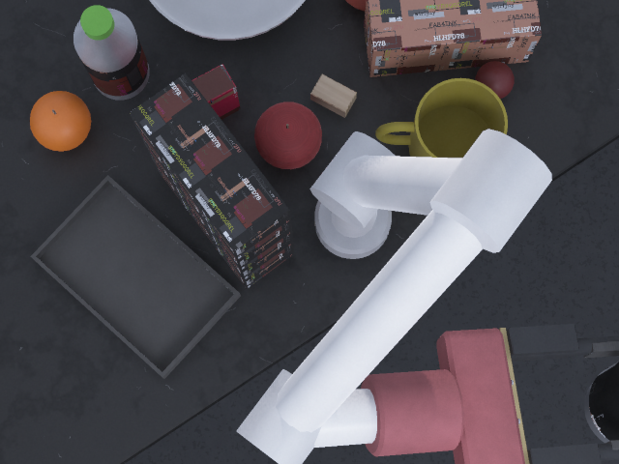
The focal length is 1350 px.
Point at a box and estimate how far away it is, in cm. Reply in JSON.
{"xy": [448, 34], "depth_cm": 132.9}
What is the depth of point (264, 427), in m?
1.08
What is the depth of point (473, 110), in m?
1.40
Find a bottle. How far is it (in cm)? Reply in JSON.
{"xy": [111, 52], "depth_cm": 128.6}
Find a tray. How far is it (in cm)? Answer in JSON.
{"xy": [135, 276], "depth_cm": 137.0}
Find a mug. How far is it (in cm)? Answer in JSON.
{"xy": [449, 120], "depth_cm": 139.8}
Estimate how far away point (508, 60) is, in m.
1.40
